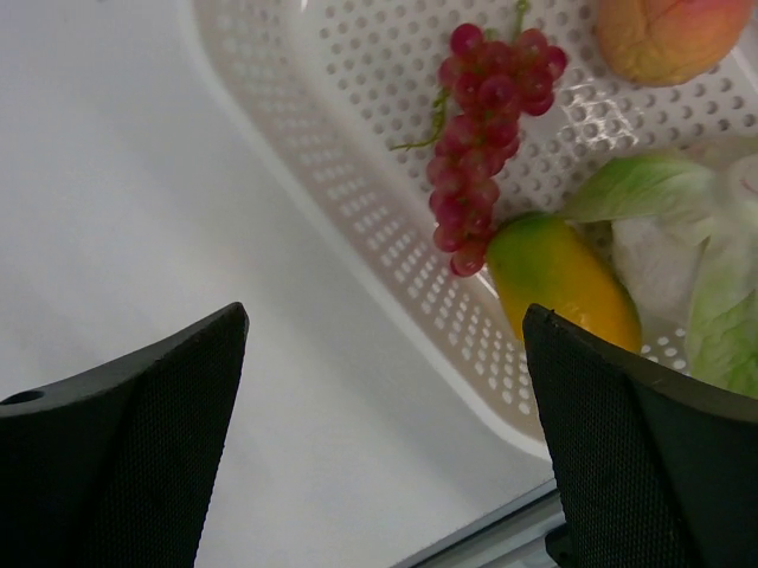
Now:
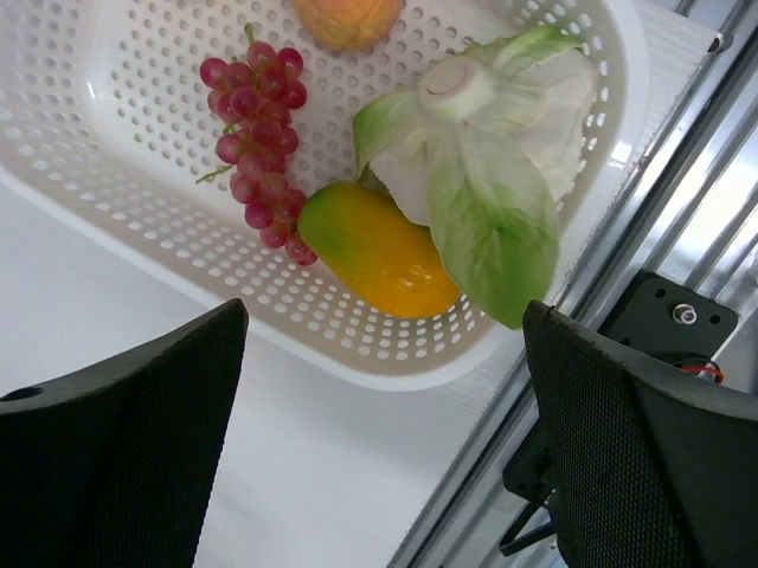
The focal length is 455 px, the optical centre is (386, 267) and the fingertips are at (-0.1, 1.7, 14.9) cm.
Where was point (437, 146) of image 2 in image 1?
[725, 247]
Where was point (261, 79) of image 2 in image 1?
[524, 74]
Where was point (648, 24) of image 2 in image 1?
out of view
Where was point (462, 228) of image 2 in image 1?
[720, 346]
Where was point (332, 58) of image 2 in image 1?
[591, 75]
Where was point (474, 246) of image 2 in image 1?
[729, 372]
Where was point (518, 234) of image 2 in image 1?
out of view
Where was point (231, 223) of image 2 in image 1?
[392, 193]
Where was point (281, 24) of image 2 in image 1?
[555, 14]
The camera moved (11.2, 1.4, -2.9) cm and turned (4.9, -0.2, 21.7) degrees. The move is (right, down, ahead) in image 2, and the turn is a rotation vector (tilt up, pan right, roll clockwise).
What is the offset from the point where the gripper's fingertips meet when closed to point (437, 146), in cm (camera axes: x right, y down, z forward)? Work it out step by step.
Match in image 1: (725, 247)
Lens distortion: small
Corrected for the turn = (725, 247) rotated by (-4.9, 0.2, -21.7) degrees = (699, 162)
Disparity in x = 699 - 437 = 262 px
Pixels from centre = 699 - 386 = 313 px
Depth = (focal length × move right - pixels from centre × move ahead) / disparity = (455 × 11.2 - 313 × (-2.9)) / 262 = (5096 - (-907.7)) / 262 = 6003.7 / 262 = 22.9 cm
Right of the camera = (x - centre x) × depth / focal length = (437 - 386) × 22.9 / 455 = 2.6 cm
Down from the camera = (y - centre y) × depth / focal length = (146 - 267) × 22.9 / 455 = -6.1 cm
From the fingertips = (right, down, depth) - fingertips = (2.6, -6.1, 22.9) - (-0.1, 1.7, 14.9) = (2.7, -7.8, 8.0) cm
Between the fingers? no
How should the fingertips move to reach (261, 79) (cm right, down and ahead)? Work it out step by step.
Match in image 1: (524, 74)
Lens distortion: small
Corrected for the turn = (524, 74) rotated by (-4.9, 0.2, -21.7) degrees = (450, 82)
Disparity in x = 450 - 261 = 189 px
Pixels from centre = 450 - 386 = 64 px
Depth = (focal length × move right - pixels from centre × move ahead) / disparity = (455 × 11.2 - 64 × (-2.9)) / 189 = (5096 - (-185.6)) / 189 = 5281.6 / 189 = 27.9 cm
Right of the camera = (x - centre x) × depth / focal length = (261 - 386) × 27.9 / 455 = -7.7 cm
Down from the camera = (y - centre y) × depth / focal length = (79 - 267) × 27.9 / 455 = -11.5 cm
From the fingertips = (right, down, depth) - fingertips = (-7.7, -11.5, 27.9) - (-0.1, 1.7, 14.9) = (-7.6, -13.2, 13.0) cm
Between the fingers? no
